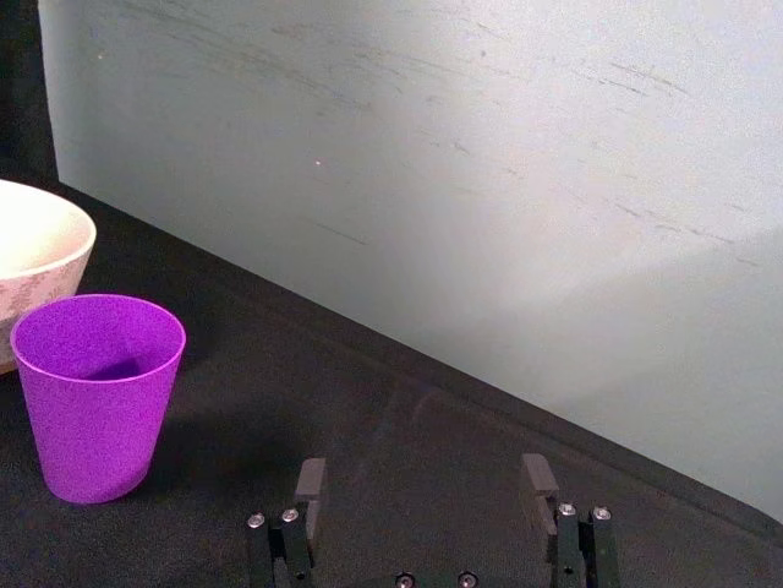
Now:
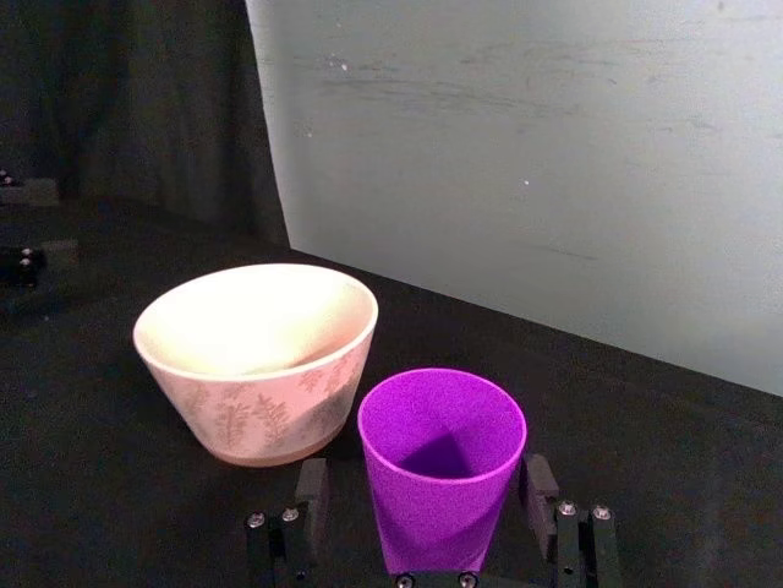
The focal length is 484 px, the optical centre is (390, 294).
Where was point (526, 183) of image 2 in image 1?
[318, 163]
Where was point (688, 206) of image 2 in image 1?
[442, 213]
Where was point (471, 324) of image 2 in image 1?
[219, 279]
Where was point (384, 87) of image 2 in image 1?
[192, 31]
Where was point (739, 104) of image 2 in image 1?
[486, 138]
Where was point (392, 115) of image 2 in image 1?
[196, 63]
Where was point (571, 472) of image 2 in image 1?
[267, 411]
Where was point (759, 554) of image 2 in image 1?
[389, 473]
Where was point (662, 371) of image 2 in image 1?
[373, 339]
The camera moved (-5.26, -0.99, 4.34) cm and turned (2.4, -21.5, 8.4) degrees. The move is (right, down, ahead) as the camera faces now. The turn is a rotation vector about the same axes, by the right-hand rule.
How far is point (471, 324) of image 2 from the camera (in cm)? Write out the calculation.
In image 1: (219, 279)
Lens distortion: small
Corrected for the turn = (219, 279) rotated by (-2.4, 21.5, -8.4) degrees = (408, 310)
Parallax in x = 408 − 471 = -63 px
Pixels from centre = 408 − 390 = 18 px
Depth = (focal length × move right − pixels from centre × move ahead) / parallax = (484 × (-5.26) − 18 × 4.34) / (-63) = (-2545.84 − 78.12) / (-63) = -2623.96 / (-63) = 41.7 cm
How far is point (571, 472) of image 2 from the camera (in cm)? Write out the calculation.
In image 1: (267, 411)
Lens distortion: small
Corrected for the turn = (267, 411) rotated by (-2.4, 21.5, -8.4) degrees = (470, 434)
Parallax in x = 470 − 571 = -101 px
Pixels from centre = 470 − 390 = 80 px
Depth = (focal length × move right − pixels from centre × move ahead) / parallax = (484 × (-5.26) − 80 × 4.34) / (-101) = (-2545.84 − 347.2) / (-101) = -2893.04 / (-101) = 28.6 cm
